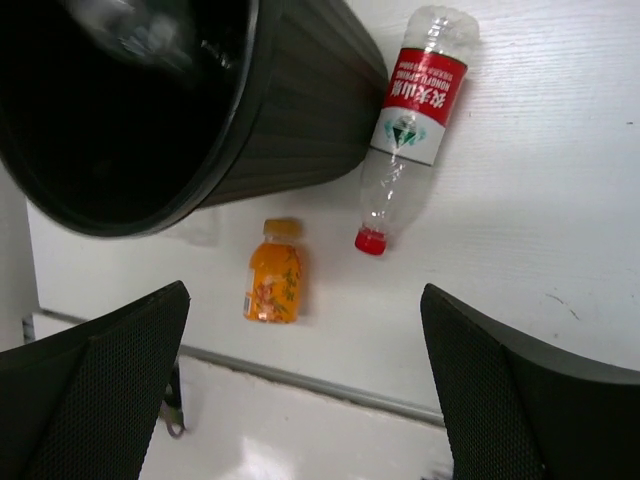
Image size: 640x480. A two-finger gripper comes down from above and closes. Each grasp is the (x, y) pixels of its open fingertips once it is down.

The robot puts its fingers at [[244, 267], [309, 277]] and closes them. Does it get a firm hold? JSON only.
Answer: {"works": true}

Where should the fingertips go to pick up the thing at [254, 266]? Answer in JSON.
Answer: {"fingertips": [[244, 279], [307, 278]]}

